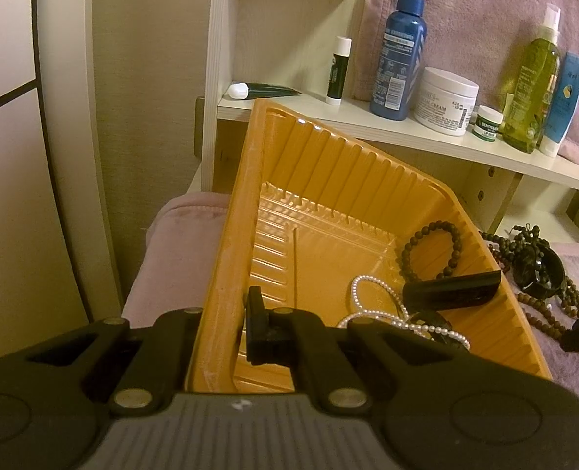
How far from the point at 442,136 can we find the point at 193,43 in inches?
11.13

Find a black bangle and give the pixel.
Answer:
(454, 292)

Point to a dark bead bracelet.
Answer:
(432,250)

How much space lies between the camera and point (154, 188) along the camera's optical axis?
402 mm

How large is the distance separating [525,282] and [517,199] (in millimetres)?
192

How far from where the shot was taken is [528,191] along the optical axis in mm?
397

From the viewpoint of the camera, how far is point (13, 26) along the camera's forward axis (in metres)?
0.170

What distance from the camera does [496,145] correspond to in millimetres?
322

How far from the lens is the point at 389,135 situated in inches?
11.72

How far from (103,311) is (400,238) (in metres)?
0.420

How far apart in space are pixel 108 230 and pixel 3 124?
7.30 inches

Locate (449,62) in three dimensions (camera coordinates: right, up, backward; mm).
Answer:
(190, 189, -306)

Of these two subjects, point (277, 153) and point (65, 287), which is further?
point (65, 287)

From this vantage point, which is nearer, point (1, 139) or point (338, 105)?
point (1, 139)

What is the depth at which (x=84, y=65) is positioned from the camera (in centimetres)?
24.1

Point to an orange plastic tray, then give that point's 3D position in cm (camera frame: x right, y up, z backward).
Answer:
[300,169], at (1.0, 5.6, -28.1)

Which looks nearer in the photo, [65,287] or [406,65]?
[406,65]

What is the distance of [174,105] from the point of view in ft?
1.116

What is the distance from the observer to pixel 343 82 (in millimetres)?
312

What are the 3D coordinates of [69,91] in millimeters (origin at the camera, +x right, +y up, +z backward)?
(-217, 143, -251)

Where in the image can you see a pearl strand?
[378, 311]
